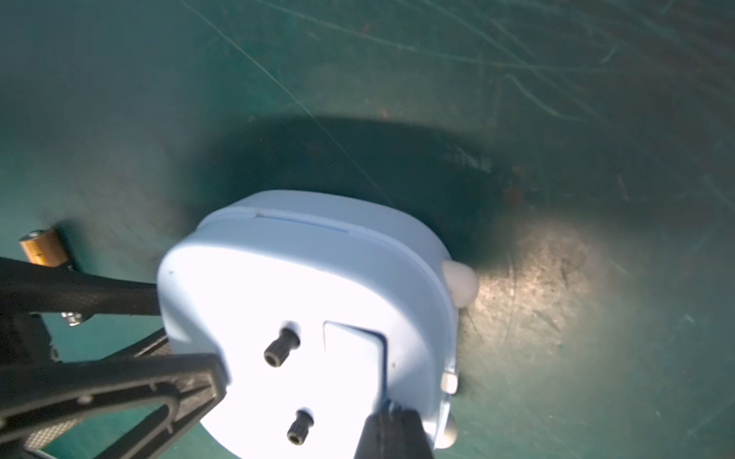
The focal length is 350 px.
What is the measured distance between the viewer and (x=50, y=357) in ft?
0.404

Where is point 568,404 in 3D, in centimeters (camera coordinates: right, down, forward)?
(7.0, 5.7, 12.0)

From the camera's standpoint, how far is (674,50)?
0.077m

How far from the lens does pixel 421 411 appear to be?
0.093 m

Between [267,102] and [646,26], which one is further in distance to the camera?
[267,102]

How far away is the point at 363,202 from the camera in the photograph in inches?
4.38

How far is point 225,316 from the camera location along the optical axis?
0.102 m

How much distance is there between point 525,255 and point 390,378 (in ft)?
0.174

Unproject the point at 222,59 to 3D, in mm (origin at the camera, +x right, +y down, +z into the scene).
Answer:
(-47, -51, 117)

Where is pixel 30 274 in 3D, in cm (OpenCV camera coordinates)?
(-11.1, 1.4, 12.0)

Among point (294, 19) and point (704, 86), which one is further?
point (294, 19)

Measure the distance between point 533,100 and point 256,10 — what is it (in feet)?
0.271

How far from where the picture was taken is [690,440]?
11.0 centimetres

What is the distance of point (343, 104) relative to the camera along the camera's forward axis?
0.355 ft

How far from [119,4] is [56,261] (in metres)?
0.128

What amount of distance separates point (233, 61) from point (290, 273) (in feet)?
0.228

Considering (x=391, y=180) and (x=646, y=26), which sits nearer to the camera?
(x=646, y=26)

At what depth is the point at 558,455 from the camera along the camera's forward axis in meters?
0.130

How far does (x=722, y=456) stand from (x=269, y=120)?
0.583 ft

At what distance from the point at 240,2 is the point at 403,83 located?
55 millimetres

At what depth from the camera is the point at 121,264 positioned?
17.7cm
